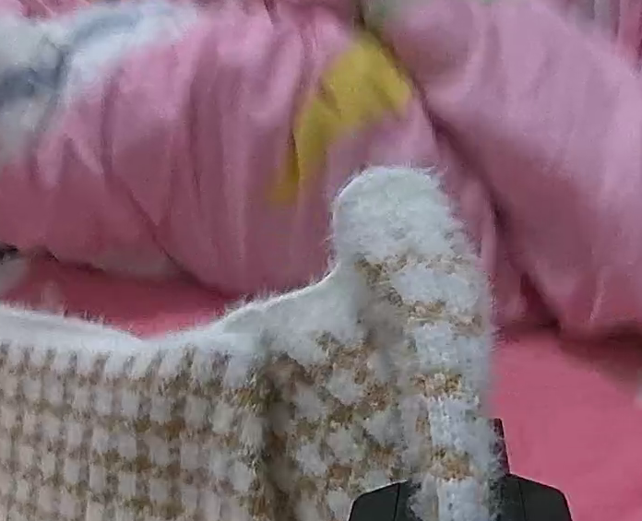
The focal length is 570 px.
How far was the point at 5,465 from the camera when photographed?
15.3cm

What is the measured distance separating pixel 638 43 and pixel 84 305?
53.7cm

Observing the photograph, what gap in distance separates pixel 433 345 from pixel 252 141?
28.0 cm

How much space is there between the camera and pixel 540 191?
0.304 metres

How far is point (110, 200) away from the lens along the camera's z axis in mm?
399

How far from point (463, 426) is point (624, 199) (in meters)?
0.242

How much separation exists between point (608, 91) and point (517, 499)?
30.4 centimetres

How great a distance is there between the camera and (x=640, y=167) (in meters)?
0.284

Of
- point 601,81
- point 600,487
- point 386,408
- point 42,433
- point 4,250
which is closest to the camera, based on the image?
point 386,408

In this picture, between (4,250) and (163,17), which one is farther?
(4,250)

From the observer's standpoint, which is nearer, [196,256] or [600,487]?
[600,487]

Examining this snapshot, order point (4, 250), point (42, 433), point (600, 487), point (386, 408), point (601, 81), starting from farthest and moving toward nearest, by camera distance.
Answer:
point (4, 250) → point (601, 81) → point (600, 487) → point (42, 433) → point (386, 408)

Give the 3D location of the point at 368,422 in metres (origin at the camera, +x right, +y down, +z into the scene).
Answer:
(0.010, 0.038, 0.128)

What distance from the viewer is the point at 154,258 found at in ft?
1.459

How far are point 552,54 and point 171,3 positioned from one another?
0.323 meters

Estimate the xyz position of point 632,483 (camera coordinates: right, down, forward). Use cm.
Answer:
(15.5, 11.4, 24.1)

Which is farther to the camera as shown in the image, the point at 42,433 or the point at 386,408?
the point at 42,433

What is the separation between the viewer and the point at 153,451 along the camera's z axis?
0.149m

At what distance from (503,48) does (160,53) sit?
0.789ft

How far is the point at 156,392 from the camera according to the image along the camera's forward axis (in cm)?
15.2

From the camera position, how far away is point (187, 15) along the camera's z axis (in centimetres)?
42.1

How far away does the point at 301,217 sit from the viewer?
1.185 feet

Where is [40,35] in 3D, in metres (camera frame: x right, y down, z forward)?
(-0.240, -0.183, 0.401)
